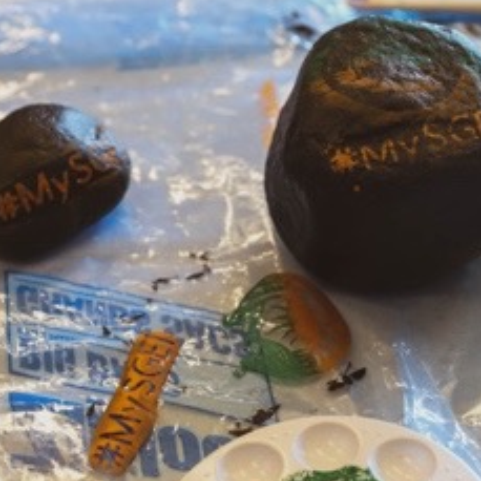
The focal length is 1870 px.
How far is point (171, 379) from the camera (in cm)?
95.8
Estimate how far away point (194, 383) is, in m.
0.96
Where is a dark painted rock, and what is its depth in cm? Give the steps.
Location: (391, 156)
Opposite edges: (358, 288), (425, 24)
Apparent size = sqrt((425 - 358)^2 + (288 - 24)^2) = 272 px
Physical size ≈ 14.0 cm
Depth = focal length * physical size / apparent size = 1870 * 14.0 / 272 = 96.2 cm
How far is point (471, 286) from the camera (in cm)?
100.8
